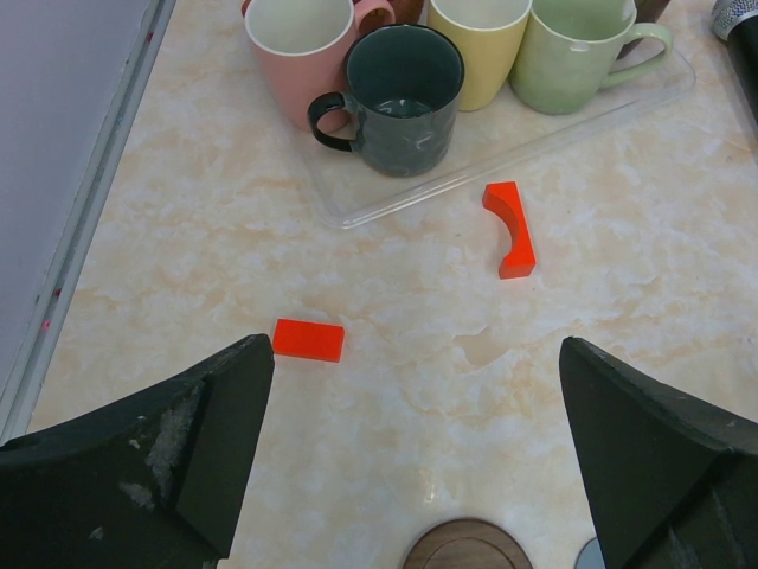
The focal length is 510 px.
**Question:** gap between jaw tips and the small red block at pixel (310, 340)? In millimeters, please.
**Answer:** around 243 mm

